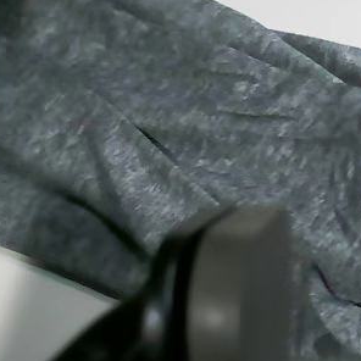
Question: Find the real distance, not the image one, between the T-shirt at (298, 151) and the point at (248, 178). No need to be exact.
Answer: 1 inch

Question: Find the real distance, not the image one, between the point at (324, 299) and the point at (267, 52). No need to be exact.
Answer: 5 inches

Question: Find the real distance, not the image one, between the point at (170, 60) and the point at (61, 309). No need to be exact.
Answer: 5 inches

Question: Depth estimate for the point at (98, 180), please. No need to be exact.
Answer: 14 inches

Question: What's the camera depth reading for the T-shirt at (298, 151)? No need to be exact.
Answer: 12 inches

Question: At what distance from the camera does the point at (56, 252) appear? No need to be exact.
Answer: 14 inches

Question: Camera-to-point at (324, 299) range? No need to be exact.
Answer: 11 inches

Question: Say the depth of the point at (170, 60). No need to be exact.
Answer: 14 inches

